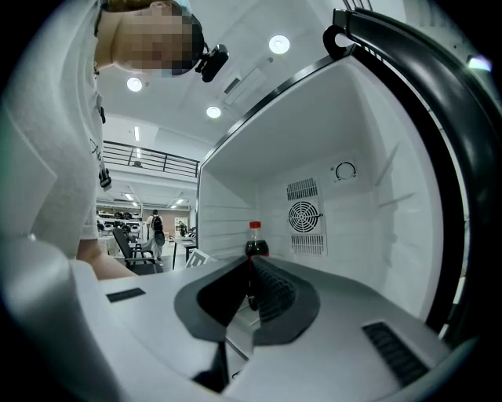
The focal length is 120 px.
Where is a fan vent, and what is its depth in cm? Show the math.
Location: (303, 216)
Endpoints: (292, 205), (314, 227)
Apparent size = sqrt((314 - 292)**2 + (227 - 205)**2) = 31 px
Real size ~ 8.4 cm
Depth = focal length * real size / apparent size = 120 * 8.4 / 31 = 32.5 cm
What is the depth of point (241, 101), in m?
3.114
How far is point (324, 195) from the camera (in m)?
0.270
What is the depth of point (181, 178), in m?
3.802
